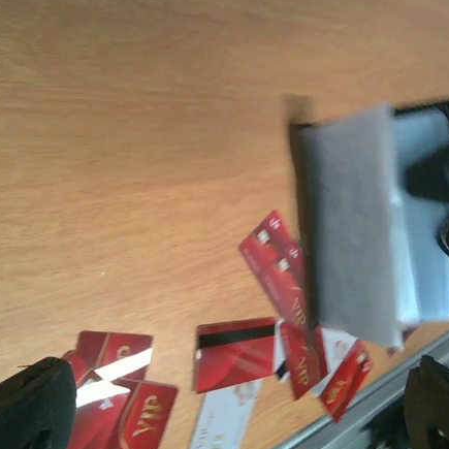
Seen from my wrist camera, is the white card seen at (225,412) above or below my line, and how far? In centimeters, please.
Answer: Jog 20.7 centimetres down.
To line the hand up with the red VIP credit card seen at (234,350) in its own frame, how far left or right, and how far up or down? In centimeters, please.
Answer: You'd move 0.6 centimetres left and 16.0 centimetres down.
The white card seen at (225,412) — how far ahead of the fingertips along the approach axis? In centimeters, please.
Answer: I'd say 16.9 centimetres.
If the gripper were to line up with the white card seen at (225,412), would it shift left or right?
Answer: I'm going with left.
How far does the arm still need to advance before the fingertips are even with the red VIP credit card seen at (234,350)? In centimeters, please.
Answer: I'd say 19.3 centimetres.
